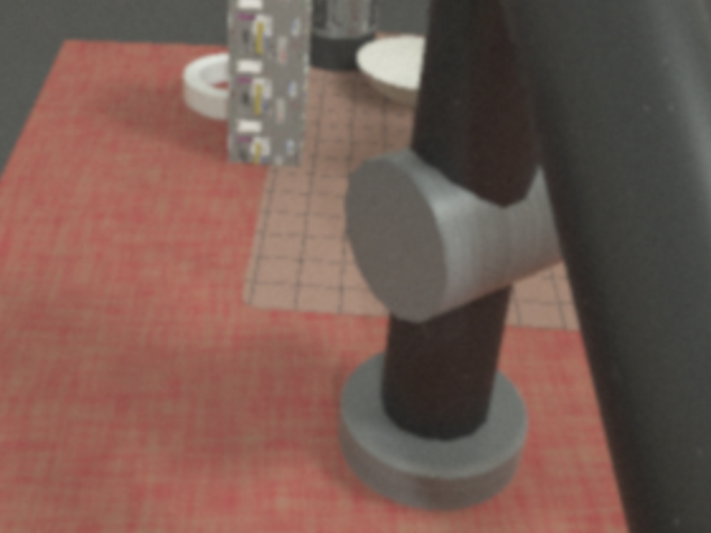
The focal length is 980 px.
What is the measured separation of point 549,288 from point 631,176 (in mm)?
488

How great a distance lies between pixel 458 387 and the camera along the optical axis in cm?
55.5

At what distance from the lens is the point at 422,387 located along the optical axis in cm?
55.9

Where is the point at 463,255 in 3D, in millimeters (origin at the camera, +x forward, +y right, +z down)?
(476, 52, -6)

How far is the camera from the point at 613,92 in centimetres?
29.9

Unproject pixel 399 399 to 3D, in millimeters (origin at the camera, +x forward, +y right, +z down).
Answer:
(575, 26, 77)

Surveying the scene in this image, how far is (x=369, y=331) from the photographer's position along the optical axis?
2.336 feet

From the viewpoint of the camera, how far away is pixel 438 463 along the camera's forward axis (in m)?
0.566

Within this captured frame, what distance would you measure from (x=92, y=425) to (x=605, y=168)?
424mm

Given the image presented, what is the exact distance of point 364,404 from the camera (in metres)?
0.600

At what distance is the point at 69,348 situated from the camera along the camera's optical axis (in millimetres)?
675

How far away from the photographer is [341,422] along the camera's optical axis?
0.602 m

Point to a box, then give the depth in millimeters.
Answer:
[267, 46], 824 millimeters
